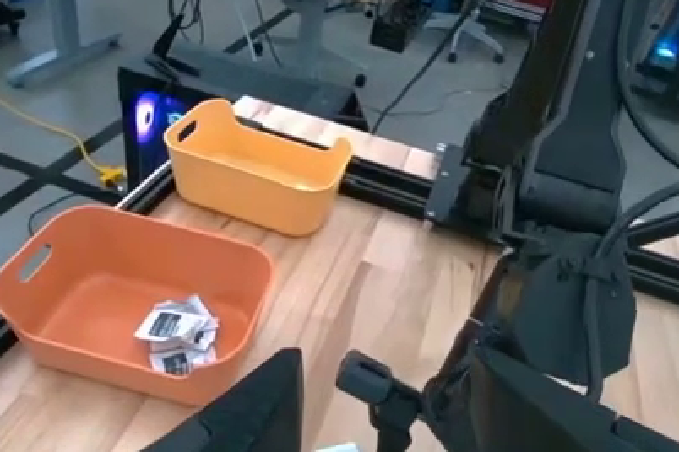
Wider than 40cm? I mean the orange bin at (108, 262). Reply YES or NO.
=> NO
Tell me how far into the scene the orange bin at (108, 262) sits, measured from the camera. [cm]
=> 52.9
